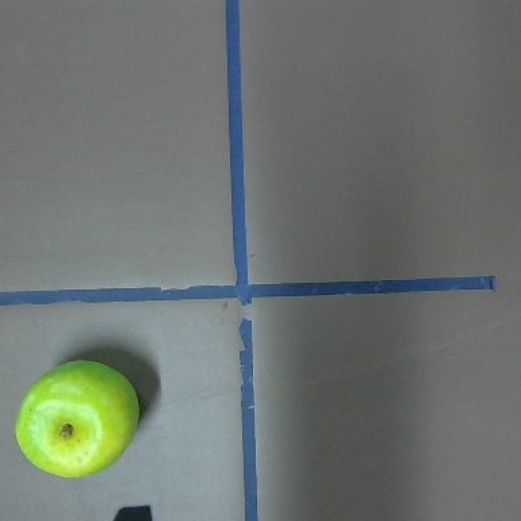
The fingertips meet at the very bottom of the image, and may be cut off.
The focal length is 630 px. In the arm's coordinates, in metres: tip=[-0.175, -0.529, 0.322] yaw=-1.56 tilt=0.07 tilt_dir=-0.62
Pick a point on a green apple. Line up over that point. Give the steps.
Green apple: at (79, 412)
Spot straight below the gripper: (295, 341)
Offset right in the image ≈ -0.149 m
Offset up in the image ≈ -0.036 m
Image right, in the arm's axes = (cos(yaw), sin(yaw)) = (cos(-1.56), sin(-1.56)) = (0.011, -1.000)
Image up, in the arm's axes = (-sin(yaw), cos(yaw)) = (1.000, 0.011)
Move = offset right * image right + offset up * image up = -0.149 * (0.011, -1.000) + (-0.036) * (1.000, 0.011) = (-0.038, 0.149) m
Target = tip + move = (-0.175, -0.529) + (-0.038, 0.149) = (-0.213, -0.380) m
Length of the move = sqrt((-0.038)^2 + 0.149^2) = 0.154 m
Lined up before the move (within 0.02 m)? 0.154 >= 0.02, so no
